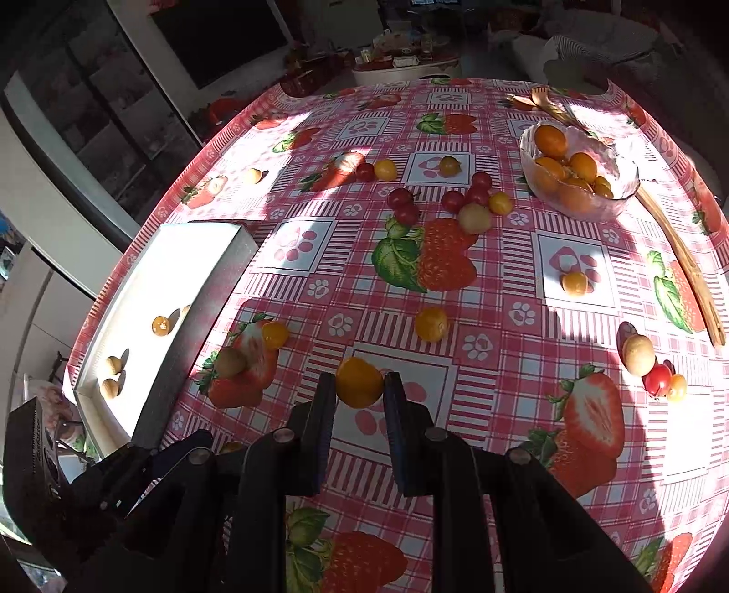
Depth reading at the tablecloth seen at column 492, row 319? Report lengths in centimetres. Round it. 17 centimetres.
What's the range from the camera to the small orange fruit seen at column 359, row 382? Report lengths in centimetres. Round it. 11 centimetres.
How far does the tablecloth seen at column 492, row 319 sit from point column 531, row 373? Report lengths in centimetres. Round it. 4 centimetres.
Range to point column 245, row 459? Report lengths in centimetres. Round it. 6 centimetres.
how much behind point column 531, row 373 is point column 272, row 168
Report lengths in centimetres. Round it. 22 centimetres.
How much greater is the camera distance to point column 161, row 226 than to point column 414, row 349? Report lengths in centimetres. Round it. 15 centimetres.
